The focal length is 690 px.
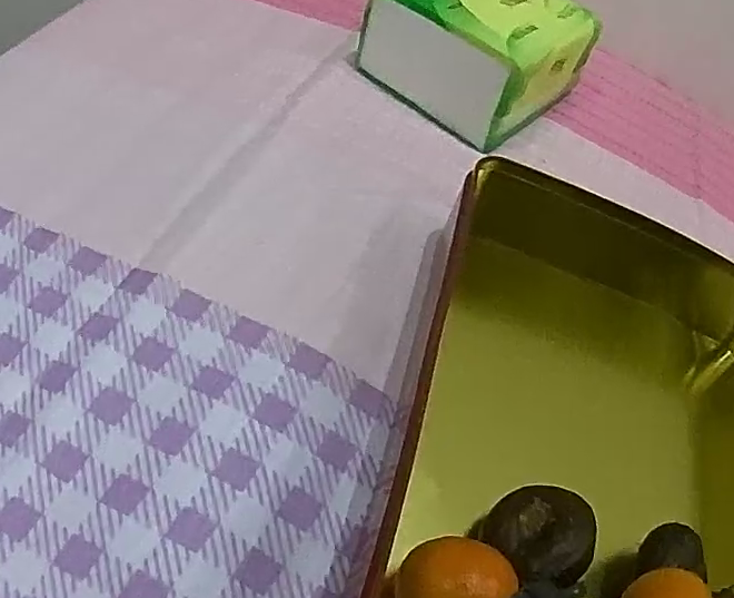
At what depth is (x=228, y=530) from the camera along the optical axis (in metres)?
0.208

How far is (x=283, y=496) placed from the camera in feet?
0.724

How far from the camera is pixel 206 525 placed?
0.207m

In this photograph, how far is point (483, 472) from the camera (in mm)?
245

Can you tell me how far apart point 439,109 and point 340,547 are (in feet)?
0.817

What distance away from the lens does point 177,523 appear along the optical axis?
205 mm

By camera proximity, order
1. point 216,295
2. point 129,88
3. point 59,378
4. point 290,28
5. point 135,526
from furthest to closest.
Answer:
point 290,28
point 129,88
point 216,295
point 59,378
point 135,526

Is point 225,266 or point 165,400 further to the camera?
point 225,266

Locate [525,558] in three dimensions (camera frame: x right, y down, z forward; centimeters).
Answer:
(5.3, 8.0, 20.3)

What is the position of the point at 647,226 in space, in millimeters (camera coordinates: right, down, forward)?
(129, -36, 294)

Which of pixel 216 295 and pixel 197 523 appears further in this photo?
pixel 216 295

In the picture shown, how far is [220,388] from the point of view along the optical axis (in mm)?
241

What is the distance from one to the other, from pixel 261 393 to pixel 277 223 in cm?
8.7

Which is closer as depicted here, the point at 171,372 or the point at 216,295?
the point at 171,372

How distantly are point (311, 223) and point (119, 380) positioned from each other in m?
0.114

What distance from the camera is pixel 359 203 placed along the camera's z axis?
0.319m

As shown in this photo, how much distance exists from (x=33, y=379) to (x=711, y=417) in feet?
0.962

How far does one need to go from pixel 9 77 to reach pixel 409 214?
0.231m

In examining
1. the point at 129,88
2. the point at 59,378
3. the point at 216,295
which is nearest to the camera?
the point at 59,378

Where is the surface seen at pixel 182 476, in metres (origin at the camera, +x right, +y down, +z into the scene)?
(-0.060, 0.058, 0.216)

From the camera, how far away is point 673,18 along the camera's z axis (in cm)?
46.6

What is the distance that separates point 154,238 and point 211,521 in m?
0.127

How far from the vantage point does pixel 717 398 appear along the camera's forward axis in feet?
0.987
